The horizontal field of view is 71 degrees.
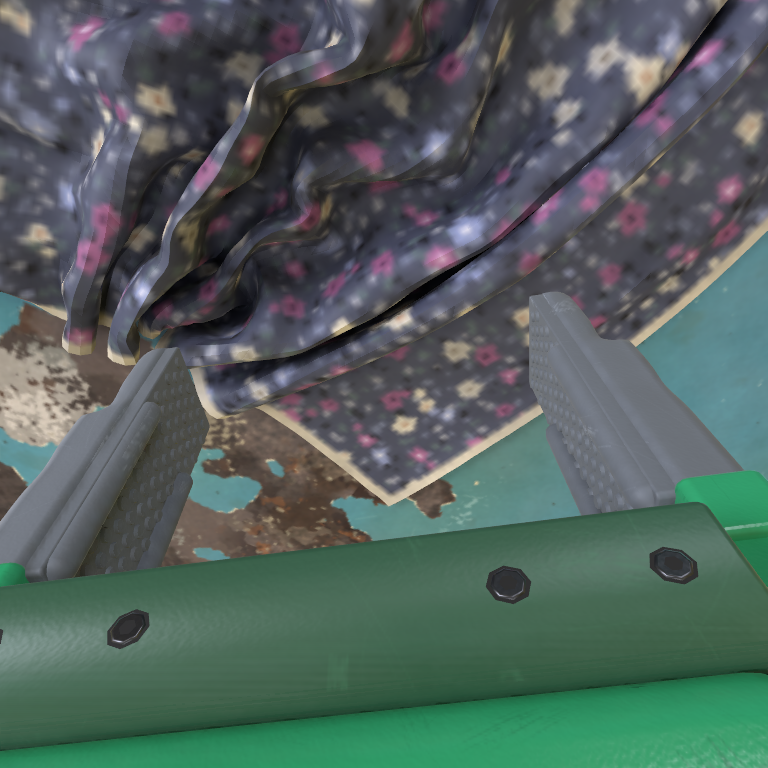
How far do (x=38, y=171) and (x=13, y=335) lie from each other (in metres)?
0.090

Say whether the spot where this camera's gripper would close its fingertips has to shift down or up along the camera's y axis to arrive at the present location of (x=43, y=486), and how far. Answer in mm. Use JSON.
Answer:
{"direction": "down", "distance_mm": 25}

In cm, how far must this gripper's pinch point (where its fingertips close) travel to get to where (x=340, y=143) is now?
11.2

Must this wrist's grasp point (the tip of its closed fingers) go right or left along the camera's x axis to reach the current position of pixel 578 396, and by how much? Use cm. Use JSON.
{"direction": "right", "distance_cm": 4.5}

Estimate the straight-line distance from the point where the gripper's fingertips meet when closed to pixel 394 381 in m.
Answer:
0.145

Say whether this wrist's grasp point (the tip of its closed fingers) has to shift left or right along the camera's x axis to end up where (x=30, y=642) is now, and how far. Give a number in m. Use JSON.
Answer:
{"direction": "left", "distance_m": 0.034}

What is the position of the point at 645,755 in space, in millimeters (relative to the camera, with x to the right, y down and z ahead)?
(21, 30, 44)

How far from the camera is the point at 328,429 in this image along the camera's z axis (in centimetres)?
31.4

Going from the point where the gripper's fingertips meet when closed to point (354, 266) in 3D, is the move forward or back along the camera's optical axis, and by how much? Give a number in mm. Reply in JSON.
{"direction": "forward", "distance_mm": 92}

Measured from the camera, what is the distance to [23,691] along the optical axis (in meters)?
0.057

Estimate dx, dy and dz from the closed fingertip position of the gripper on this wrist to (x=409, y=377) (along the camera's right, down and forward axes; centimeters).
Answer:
(2.1, 0.2, 14.3)

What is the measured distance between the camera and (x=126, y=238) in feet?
0.761

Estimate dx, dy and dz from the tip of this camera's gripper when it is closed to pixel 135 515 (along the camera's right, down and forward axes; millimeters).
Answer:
(-45, 33, -40)

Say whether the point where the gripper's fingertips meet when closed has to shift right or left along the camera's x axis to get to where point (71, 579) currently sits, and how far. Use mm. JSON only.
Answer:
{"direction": "left", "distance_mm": 33}

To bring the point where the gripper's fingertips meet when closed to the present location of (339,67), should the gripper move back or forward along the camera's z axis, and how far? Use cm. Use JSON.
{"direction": "forward", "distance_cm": 3.1}

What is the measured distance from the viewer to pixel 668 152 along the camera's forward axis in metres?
0.237

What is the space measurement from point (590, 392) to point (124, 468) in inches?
3.65

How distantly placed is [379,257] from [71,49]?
0.456ft

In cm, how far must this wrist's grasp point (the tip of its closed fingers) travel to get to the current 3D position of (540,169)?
12.0

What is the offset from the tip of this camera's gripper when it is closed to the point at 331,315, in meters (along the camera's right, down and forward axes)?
(-0.016, -0.025, 0.087)
